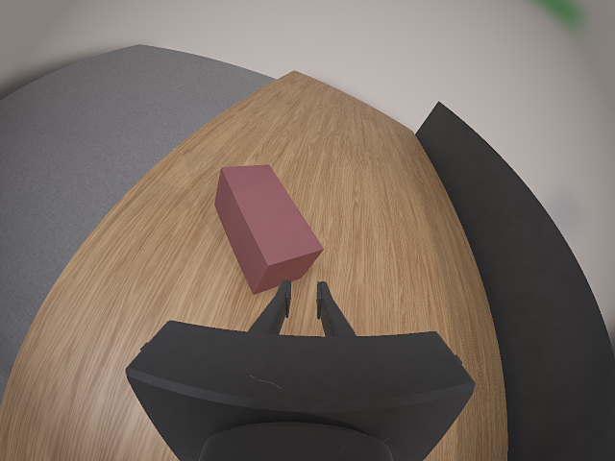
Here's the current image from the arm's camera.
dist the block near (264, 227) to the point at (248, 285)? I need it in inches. About 2.6 in, straight-line.
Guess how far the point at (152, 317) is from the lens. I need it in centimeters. Roughly 17.3 cm.
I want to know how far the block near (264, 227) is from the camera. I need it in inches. Maybe 8.4 in.
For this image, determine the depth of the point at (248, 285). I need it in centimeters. 23.5 cm from the camera.
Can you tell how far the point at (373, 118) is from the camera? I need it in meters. Approximately 0.870 m.
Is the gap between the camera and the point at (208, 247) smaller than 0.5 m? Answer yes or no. Yes.
